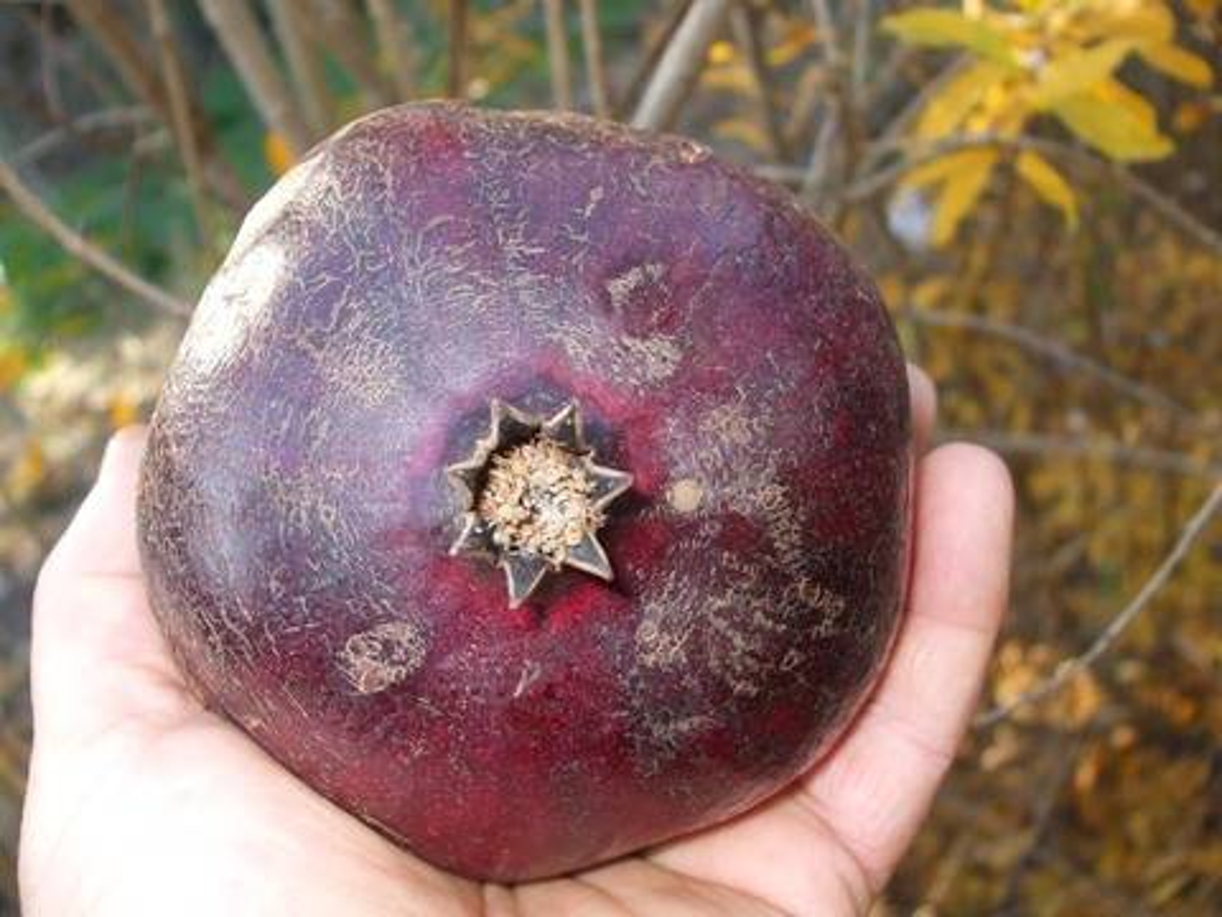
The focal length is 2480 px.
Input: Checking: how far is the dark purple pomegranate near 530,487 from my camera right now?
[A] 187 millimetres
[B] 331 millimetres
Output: [B] 331 millimetres
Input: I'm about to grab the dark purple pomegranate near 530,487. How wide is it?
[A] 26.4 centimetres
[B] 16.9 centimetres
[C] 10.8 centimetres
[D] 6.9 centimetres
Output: [C] 10.8 centimetres
